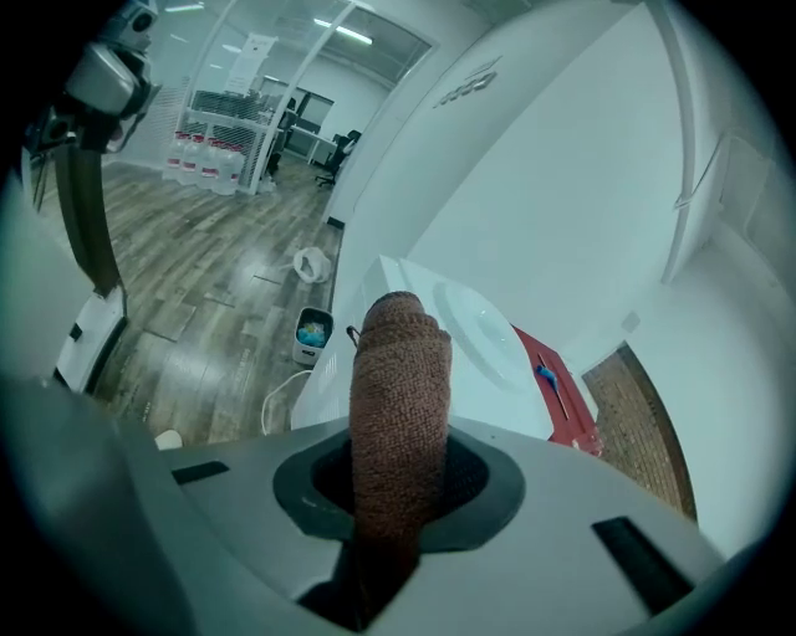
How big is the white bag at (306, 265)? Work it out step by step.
True size: about 28.6 cm
Opposite edges: (292, 265), (330, 265)
Apparent size = 330 - 292 = 38 px
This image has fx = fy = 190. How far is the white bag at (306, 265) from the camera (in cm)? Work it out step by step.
Depth = focal length * true size / apparent size = 190 * 28.6 / 38 = 143.0 cm
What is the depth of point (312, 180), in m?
2.88
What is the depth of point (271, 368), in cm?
78.9
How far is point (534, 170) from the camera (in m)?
0.32
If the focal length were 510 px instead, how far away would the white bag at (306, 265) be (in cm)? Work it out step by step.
Depth = focal length * true size / apparent size = 510 * 28.6 / 38 = 383.8 cm
